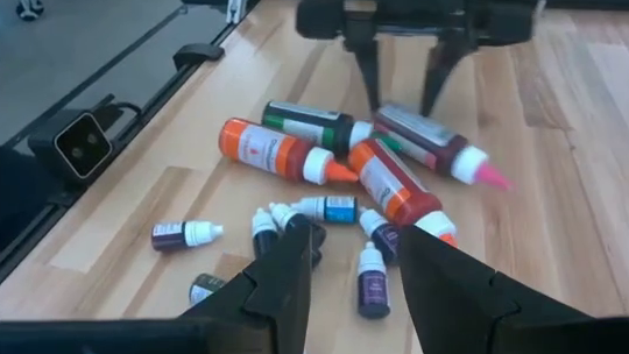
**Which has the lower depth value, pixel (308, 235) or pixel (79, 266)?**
Pixel (308, 235) is in front.

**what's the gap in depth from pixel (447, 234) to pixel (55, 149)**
5.1 centimetres.

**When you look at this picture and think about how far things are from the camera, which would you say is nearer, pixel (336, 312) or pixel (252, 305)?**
Pixel (252, 305) is nearer.

